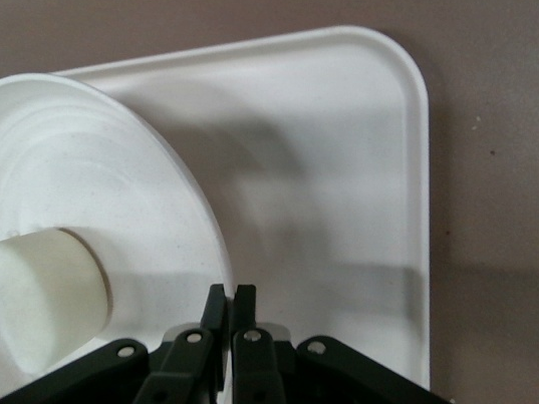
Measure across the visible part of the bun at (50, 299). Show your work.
Actual span ~ 6.0 cm
Edges: (20, 236), (74, 350)
Span in the image = sqrt((74 - 20)**2 + (350 - 236)**2) = 126 px
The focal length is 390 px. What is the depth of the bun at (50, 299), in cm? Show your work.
Distance = focal length * actual span / span in the image = 390 * 6.0 / 126 = 18.6 cm
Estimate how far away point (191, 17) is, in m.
0.199
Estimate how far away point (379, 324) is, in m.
0.170
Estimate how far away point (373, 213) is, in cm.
16.7
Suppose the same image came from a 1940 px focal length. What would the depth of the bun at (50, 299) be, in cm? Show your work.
Distance = focal length * actual span / span in the image = 1940 * 6.0 / 126 = 92.4 cm
